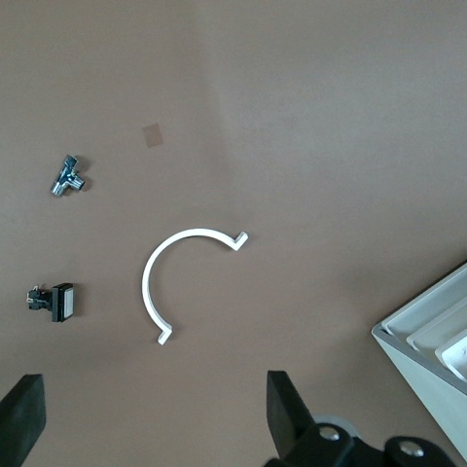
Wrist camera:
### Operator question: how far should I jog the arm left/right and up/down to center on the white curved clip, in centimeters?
2.8 centimeters to the right and 3.6 centimeters up.

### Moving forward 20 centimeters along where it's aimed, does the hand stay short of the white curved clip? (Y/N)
Y.

